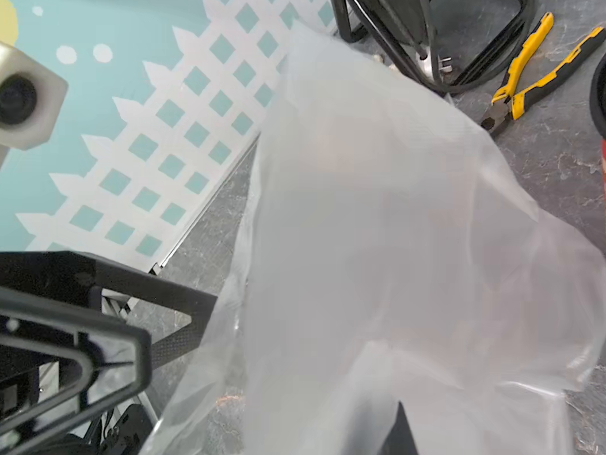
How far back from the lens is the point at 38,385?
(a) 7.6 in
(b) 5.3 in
b
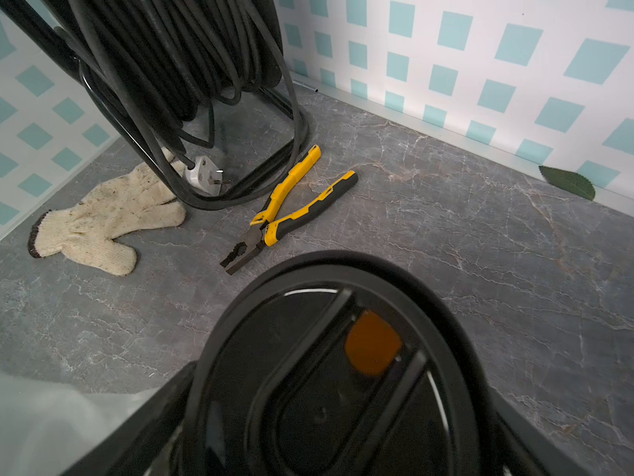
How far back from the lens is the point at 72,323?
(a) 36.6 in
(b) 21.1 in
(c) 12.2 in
c
